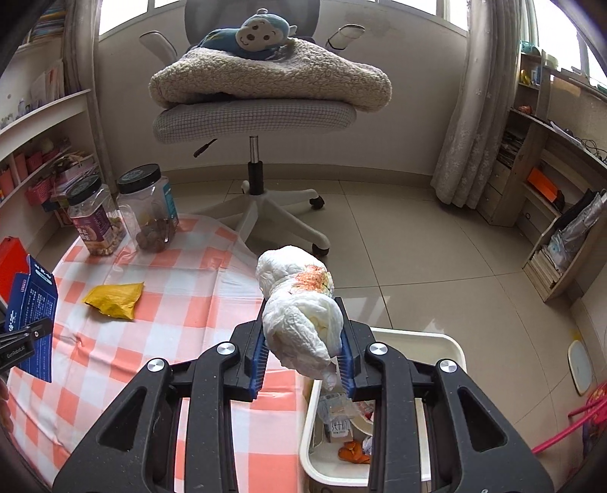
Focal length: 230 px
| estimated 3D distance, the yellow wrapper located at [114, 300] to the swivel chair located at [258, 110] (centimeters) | 44.4 |
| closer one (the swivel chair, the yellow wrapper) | yellow wrapper |
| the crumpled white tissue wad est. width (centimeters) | 3.4 |
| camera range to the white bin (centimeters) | 30.5 |
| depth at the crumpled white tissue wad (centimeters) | 9.2 |
